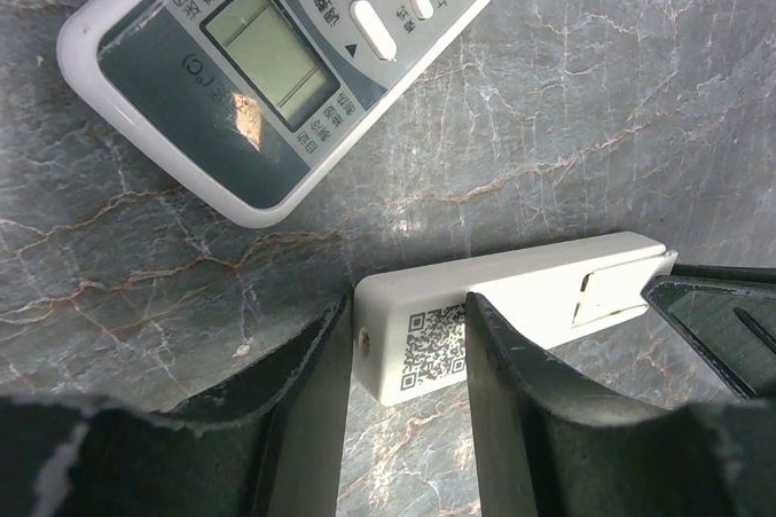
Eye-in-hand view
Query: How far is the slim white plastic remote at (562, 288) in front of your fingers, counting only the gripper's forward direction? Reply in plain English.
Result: The gripper's remaining advance to be level with the slim white plastic remote at (562, 288) is 2.0 cm.
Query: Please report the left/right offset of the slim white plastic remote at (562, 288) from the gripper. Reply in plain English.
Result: I need to move sideways to line up with the slim white plastic remote at (562, 288), and the move is 5.6 cm to the right.
